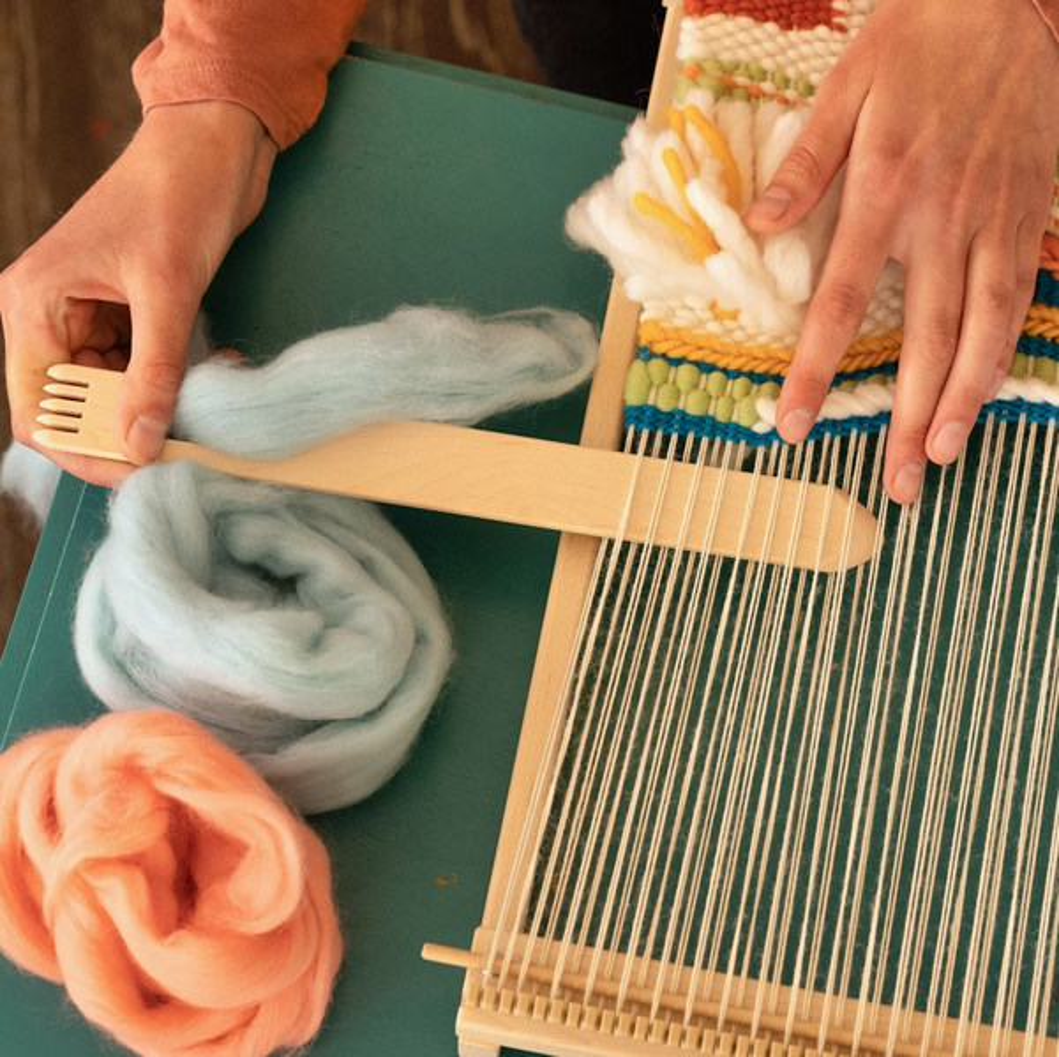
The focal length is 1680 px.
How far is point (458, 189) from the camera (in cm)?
60.6
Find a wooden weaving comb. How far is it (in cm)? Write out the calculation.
Pixel: (514, 484)
Opposite edges: (41, 406), (874, 533)
Size in pixels = √((874 − 41)² + (533 − 406)²) = 843 px
Real size ≈ 26.0 cm
Distance = focal length × real size / size in pixels = 1680 × 26.0 / 843 = 51.8 cm
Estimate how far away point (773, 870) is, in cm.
50.4
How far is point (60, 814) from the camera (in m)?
0.462
